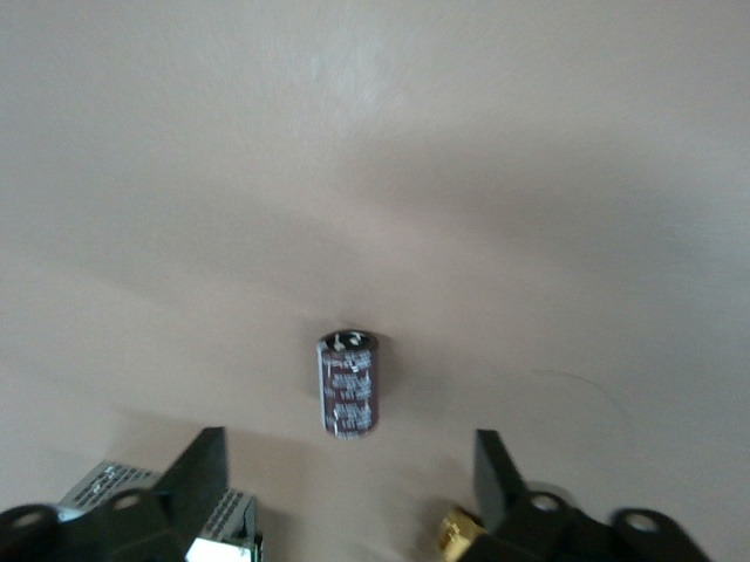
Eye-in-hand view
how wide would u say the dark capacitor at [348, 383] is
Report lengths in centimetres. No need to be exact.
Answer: I'd say 3 centimetres.
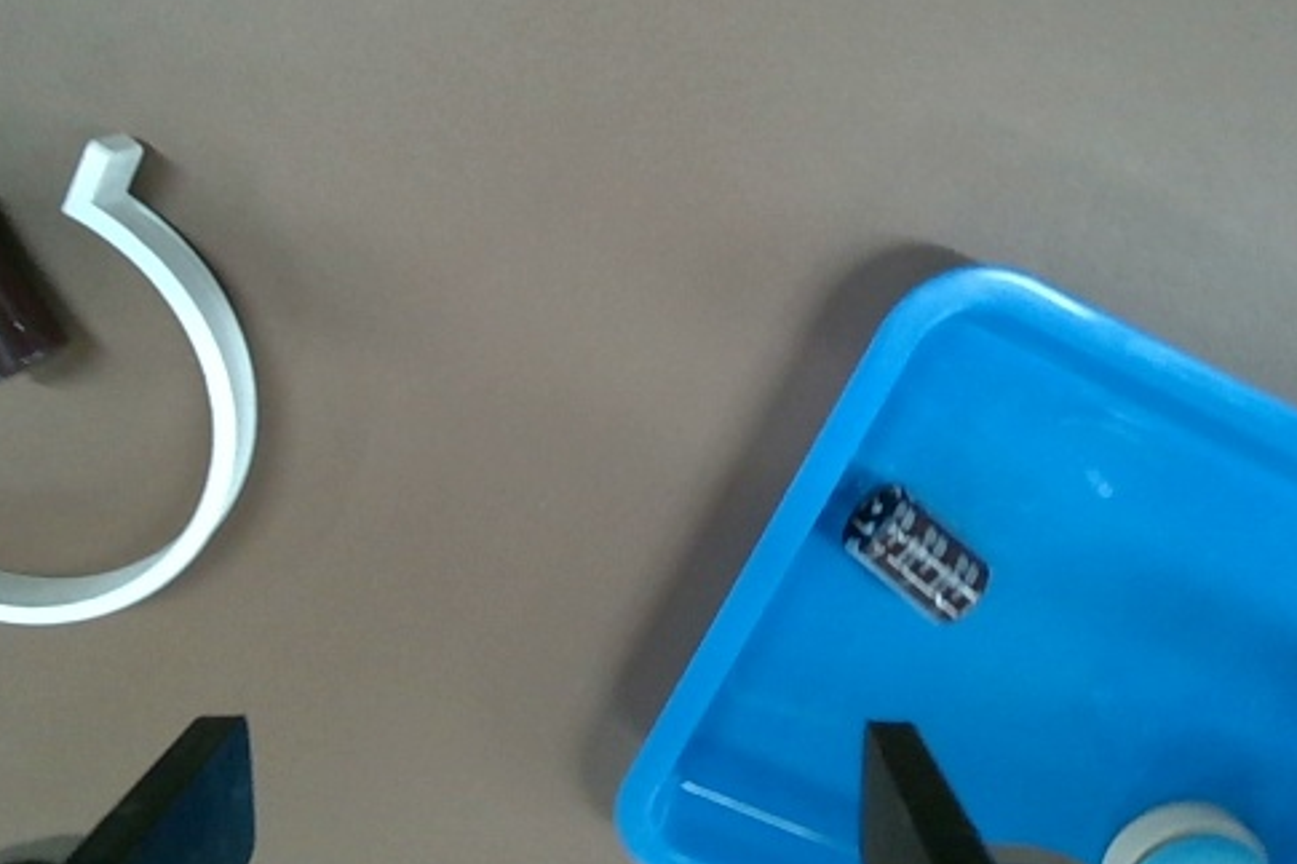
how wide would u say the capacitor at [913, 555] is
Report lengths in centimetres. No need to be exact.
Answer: I'd say 3 centimetres.
